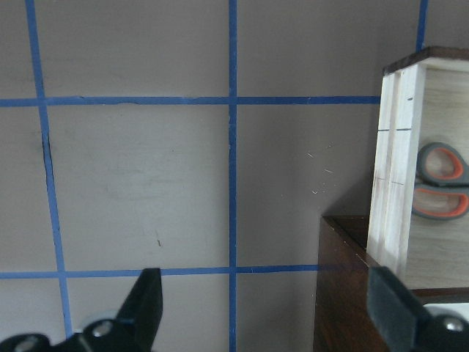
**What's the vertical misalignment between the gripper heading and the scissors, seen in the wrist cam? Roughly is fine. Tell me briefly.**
Just 12 mm up.

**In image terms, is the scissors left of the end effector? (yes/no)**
no

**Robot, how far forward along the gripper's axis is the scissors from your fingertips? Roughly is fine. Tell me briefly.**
217 mm forward.

